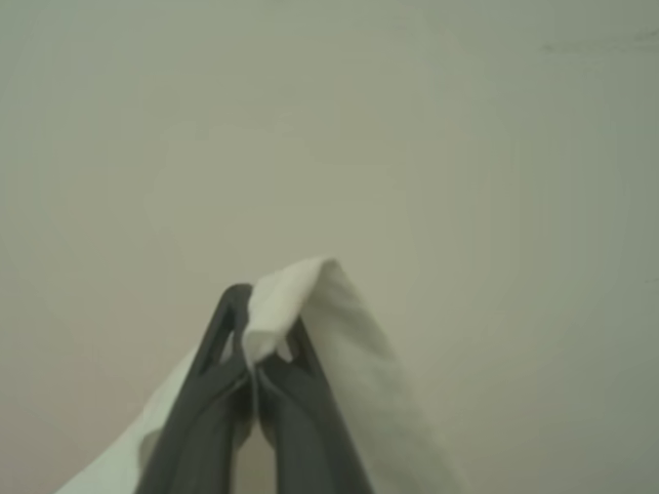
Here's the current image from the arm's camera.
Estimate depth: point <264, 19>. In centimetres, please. 28.1 cm
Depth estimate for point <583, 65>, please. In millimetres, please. 280 mm
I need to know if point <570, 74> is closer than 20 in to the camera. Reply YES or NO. YES
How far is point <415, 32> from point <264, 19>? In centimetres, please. 8.4 cm
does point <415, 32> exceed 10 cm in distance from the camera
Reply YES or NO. YES
